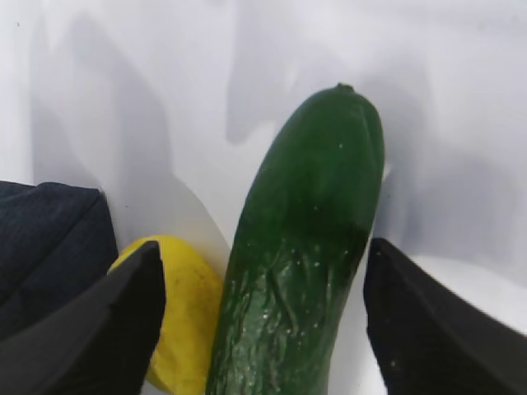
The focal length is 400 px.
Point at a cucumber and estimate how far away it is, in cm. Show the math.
Position in the image: (305, 248)
Edge pixels: (236, 228), (359, 262)
Size in the image = √((359 - 236)² + (262 - 228)²) = 128 px
True size ≈ 3.7 cm
Depth = focal length · true size / size in the image = 400 · 3.7 / 128 = 11.6 cm
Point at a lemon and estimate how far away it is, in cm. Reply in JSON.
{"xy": [185, 322], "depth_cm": 15.1}
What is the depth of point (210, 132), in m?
0.171
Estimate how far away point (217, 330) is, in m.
0.130
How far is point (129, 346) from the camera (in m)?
0.094
